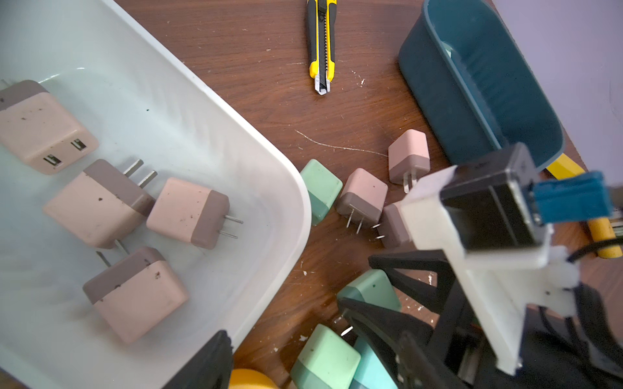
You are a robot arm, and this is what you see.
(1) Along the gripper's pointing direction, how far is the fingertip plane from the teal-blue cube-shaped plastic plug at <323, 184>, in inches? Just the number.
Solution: 5.2
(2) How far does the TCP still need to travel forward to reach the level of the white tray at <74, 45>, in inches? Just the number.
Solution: 5.6
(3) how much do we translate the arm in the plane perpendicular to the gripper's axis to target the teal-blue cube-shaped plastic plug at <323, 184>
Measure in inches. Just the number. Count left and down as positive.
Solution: [-0.4, -0.6]
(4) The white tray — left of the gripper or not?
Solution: yes
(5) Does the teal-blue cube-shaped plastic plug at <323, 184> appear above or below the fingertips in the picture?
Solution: above
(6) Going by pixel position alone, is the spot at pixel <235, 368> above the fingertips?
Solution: no
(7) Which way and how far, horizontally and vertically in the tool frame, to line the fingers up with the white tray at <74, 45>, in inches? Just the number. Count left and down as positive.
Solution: [7.1, -4.7]
